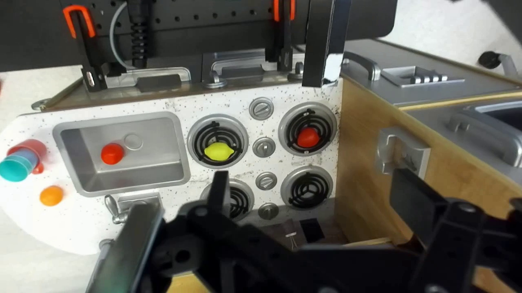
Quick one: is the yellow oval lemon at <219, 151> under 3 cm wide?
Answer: No
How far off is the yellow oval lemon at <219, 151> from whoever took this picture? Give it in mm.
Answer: Roughly 630 mm
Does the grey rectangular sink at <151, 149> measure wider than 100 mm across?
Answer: Yes
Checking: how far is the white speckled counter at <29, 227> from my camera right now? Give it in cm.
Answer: Roughly 69.6 cm
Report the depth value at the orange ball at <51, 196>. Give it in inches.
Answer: Roughly 25.1 in
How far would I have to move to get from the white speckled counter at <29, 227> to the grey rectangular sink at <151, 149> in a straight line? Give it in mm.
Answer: Roughly 331 mm
